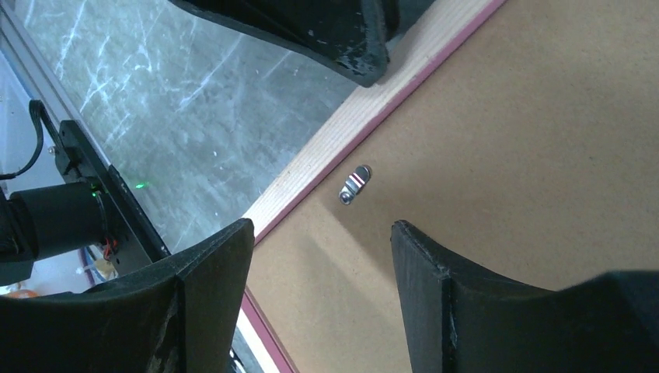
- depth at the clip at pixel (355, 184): 16 cm
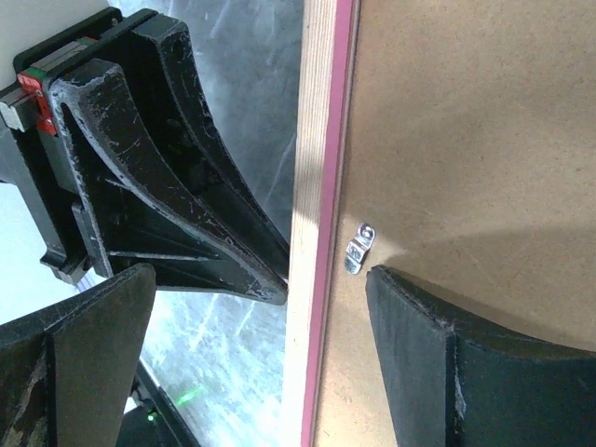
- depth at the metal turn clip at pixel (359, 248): 16 cm
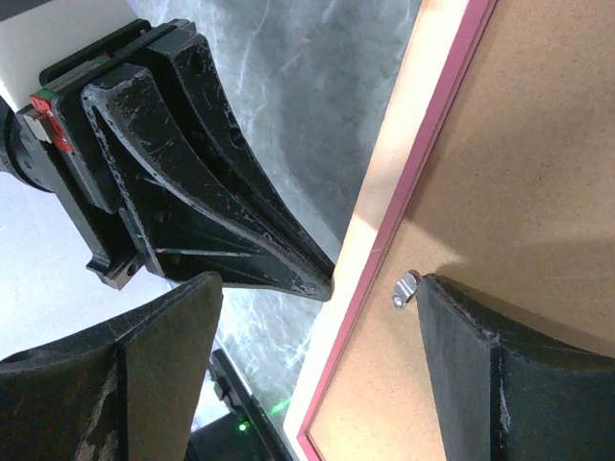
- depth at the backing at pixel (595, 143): 9 cm
